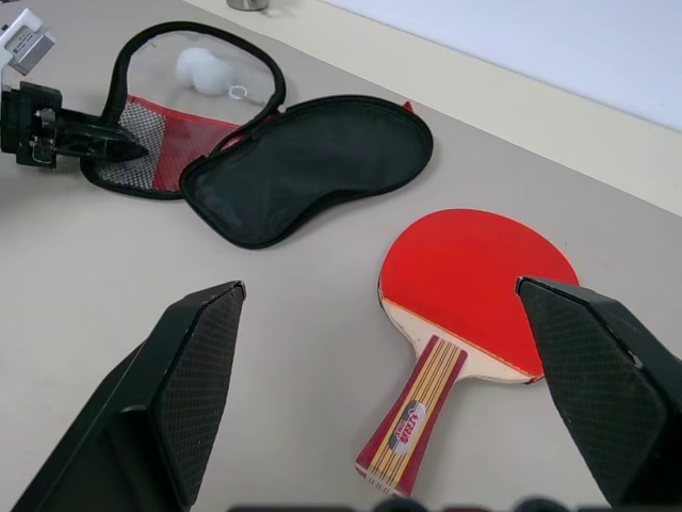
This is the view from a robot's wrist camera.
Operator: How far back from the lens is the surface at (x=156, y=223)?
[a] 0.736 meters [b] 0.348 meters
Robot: [b] 0.348 meters
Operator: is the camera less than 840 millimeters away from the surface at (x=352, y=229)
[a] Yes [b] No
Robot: [a] Yes
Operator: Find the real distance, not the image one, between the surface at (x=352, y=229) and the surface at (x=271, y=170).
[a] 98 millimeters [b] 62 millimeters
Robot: [a] 98 millimeters
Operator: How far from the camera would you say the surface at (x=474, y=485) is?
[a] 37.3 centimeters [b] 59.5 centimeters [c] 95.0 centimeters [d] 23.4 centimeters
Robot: [d] 23.4 centimeters
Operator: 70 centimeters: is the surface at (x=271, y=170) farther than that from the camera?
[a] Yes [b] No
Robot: [b] No
